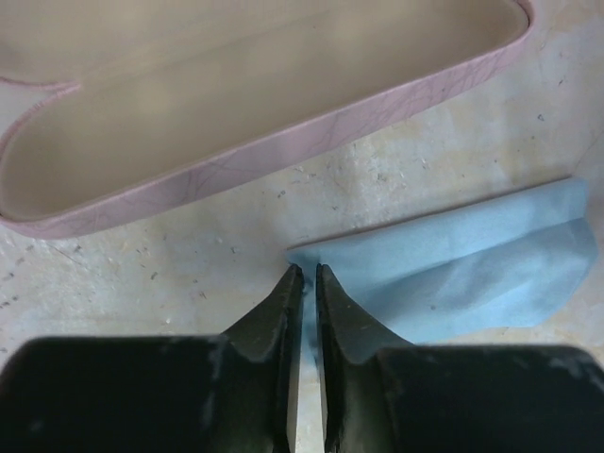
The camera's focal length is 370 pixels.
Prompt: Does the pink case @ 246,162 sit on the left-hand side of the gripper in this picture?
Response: Yes.

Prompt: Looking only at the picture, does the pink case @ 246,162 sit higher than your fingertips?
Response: Yes.

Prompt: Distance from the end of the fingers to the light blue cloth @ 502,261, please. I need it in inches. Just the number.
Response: 3

